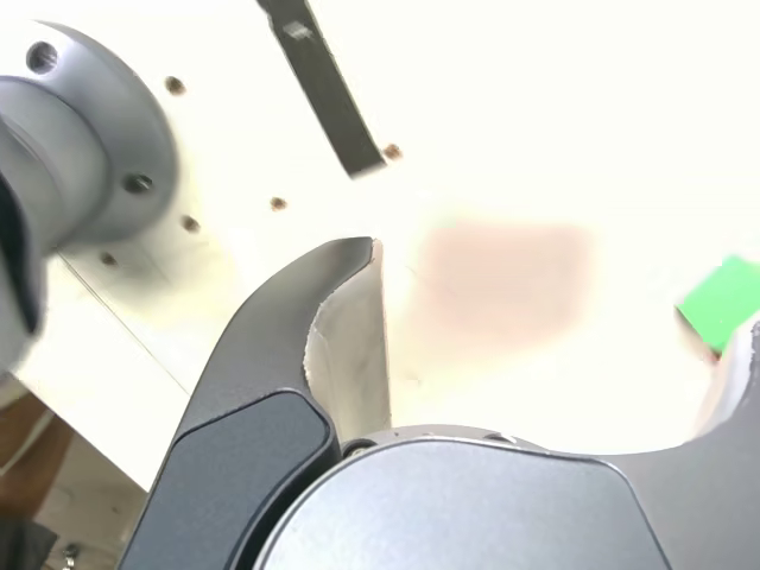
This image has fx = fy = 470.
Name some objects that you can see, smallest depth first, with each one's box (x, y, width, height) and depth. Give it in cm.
black strap: [259, 0, 126, 176]; 19.5 cm
green block: [678, 256, 82, 96]; 24.1 cm

